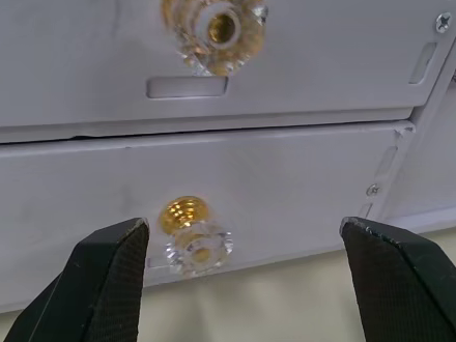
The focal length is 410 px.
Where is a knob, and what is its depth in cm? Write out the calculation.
Pixel: (214, 13)
Edges: (164, 22), (264, 22)
Size in pixels = 264 − 164 = 100 px
Physical size ≈ 2.2 cm
Depth = focal length × physical size ÷ size in pixels = 410 × 2.2 ÷ 100 = 9.0 cm
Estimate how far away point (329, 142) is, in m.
0.120
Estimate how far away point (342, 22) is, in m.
0.098
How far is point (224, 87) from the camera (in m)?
0.098
